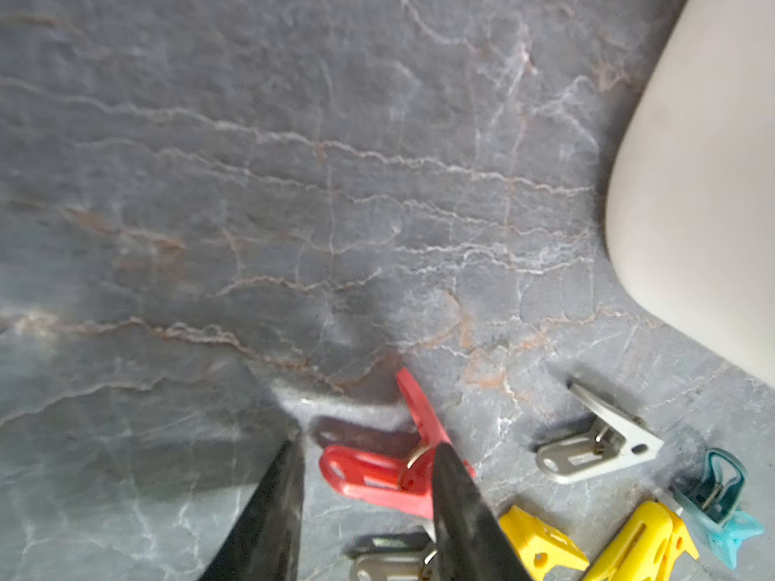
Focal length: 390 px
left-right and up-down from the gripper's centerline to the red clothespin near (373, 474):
right: 3 millimetres; down: 7 millimetres
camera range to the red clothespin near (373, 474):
99 millimetres
